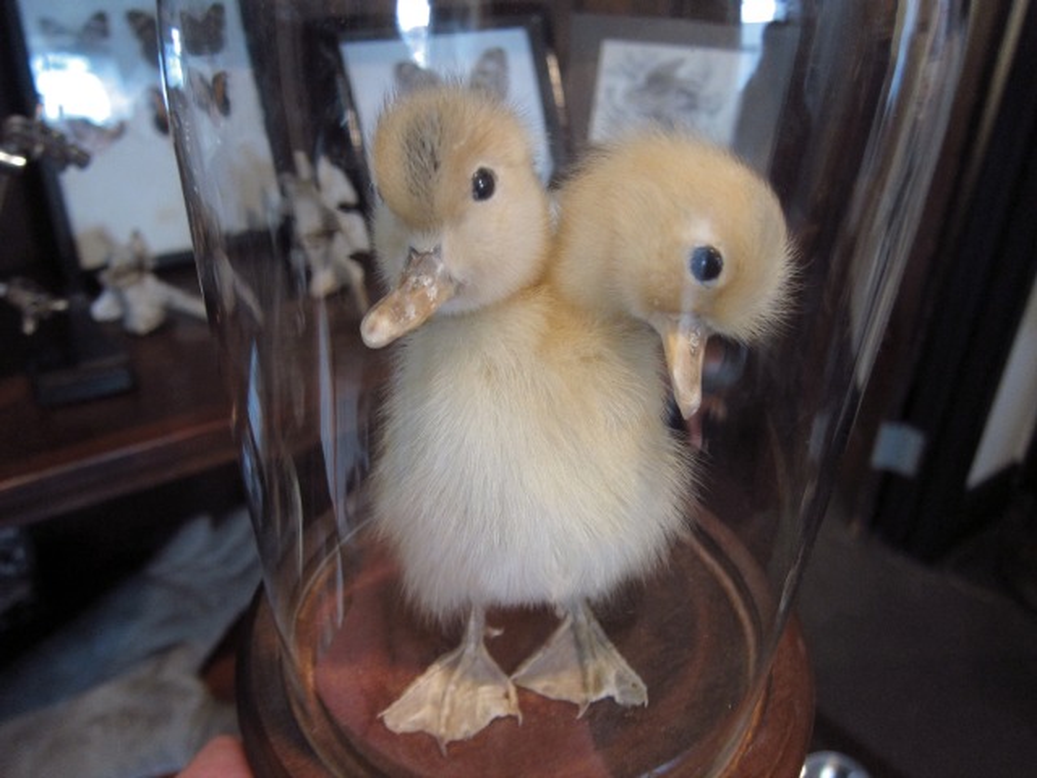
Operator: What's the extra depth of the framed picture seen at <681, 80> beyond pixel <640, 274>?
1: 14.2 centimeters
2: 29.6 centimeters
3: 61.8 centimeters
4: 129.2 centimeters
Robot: 2
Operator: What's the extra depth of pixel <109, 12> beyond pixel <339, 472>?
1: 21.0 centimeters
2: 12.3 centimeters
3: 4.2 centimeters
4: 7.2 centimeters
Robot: 1
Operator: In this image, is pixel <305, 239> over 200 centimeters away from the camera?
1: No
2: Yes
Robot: 1
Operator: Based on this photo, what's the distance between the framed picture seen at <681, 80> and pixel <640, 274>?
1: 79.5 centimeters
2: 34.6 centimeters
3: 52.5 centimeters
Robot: 2
